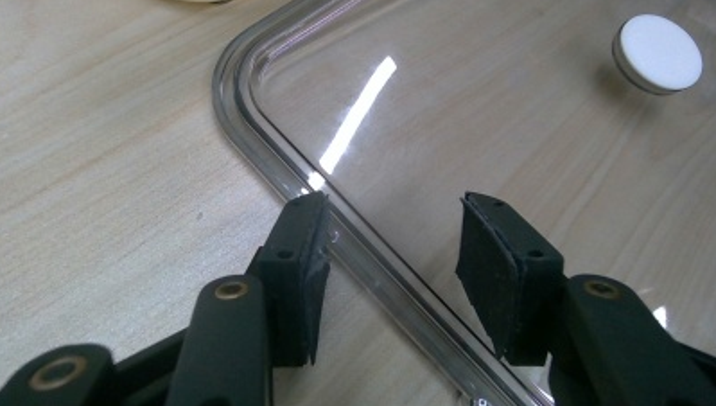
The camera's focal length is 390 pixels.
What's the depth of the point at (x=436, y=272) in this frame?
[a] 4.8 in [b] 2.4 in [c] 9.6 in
a

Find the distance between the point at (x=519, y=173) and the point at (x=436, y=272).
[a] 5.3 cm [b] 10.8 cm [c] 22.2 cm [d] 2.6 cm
a

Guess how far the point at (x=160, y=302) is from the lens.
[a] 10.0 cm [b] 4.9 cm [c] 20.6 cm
a

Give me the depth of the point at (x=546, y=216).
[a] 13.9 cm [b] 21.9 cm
a

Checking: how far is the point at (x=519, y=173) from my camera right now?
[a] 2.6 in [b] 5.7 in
b

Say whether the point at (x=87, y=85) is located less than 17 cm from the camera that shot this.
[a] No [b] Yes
b

